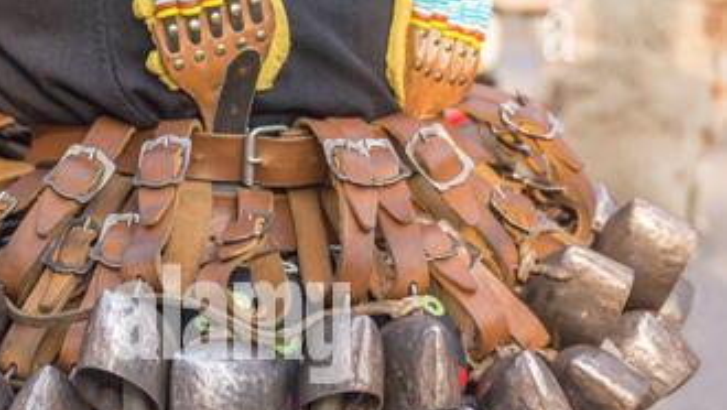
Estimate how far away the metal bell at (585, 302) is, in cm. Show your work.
Opposite edges: (523, 288), (632, 288)
Physical size ≈ 12.1 cm
Apparent size = 632 - 523 = 109 px
Focal length ≈ 1340 px
Distance from the camera = focal length * physical size / apparent size = 1340 * 12.1 / 109 = 148.8 cm
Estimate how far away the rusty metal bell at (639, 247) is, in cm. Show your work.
Opposite edges: (680, 219), (627, 308)
Physical size ≈ 12.3 cm
Apparent size = sqrt((680 - 627)^2 + (308 - 219)^2) = 104 px
Distance from the camera = focal length * physical size / apparent size = 1340 * 12.3 / 104 = 158.5 cm
